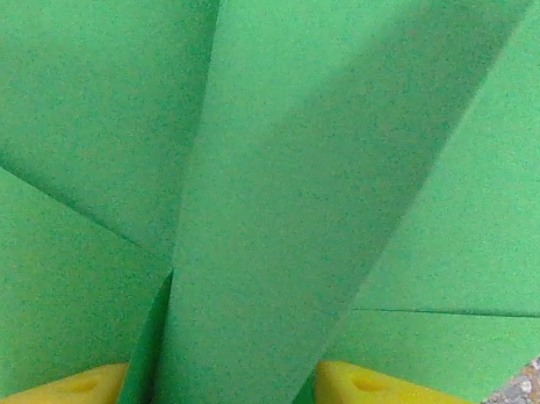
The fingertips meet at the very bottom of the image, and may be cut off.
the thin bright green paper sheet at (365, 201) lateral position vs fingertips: Right: 0.022m
